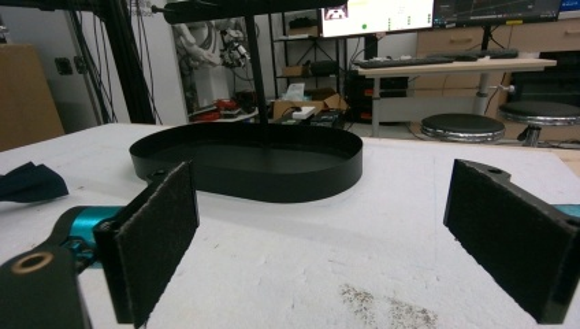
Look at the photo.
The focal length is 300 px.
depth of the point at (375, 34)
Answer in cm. The point at (375, 34) sits about 160.2 centimetres away.
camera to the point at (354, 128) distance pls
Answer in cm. It's 270.2 centimetres away.
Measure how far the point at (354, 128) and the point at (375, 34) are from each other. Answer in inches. It's about 46.0 inches.
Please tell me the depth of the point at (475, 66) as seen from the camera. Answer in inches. The point at (475, 66) sits about 49.1 inches away.
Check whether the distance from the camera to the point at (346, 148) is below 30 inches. yes
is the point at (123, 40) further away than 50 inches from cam no
